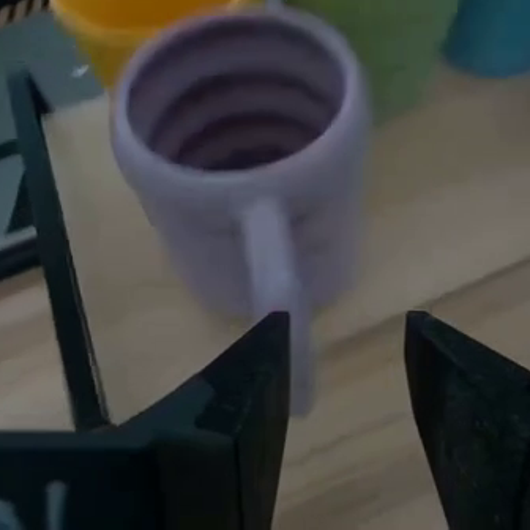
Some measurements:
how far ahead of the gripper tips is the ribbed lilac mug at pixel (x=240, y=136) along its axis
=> 0.107 m.
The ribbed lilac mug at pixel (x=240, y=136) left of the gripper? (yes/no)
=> Yes.
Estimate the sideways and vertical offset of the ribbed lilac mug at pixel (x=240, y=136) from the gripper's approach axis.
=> Left: 0.037 m; up: 0.029 m.
